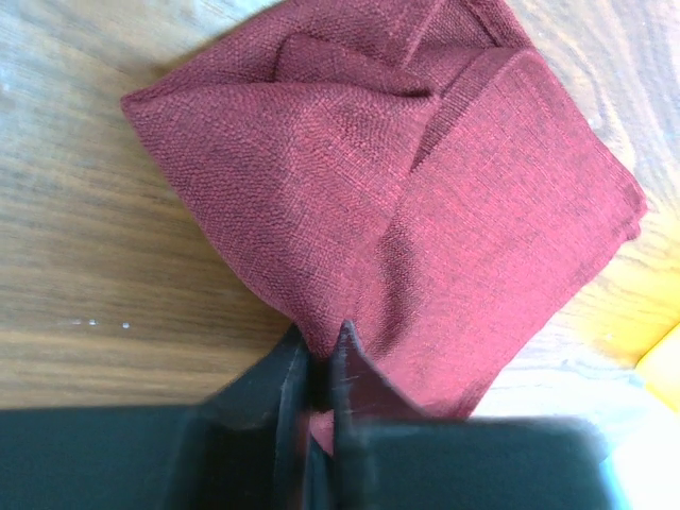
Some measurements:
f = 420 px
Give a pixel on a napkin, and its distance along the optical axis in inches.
(404, 191), 5.8 inches
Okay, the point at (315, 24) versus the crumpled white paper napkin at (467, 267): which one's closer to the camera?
Crumpled white paper napkin not visible
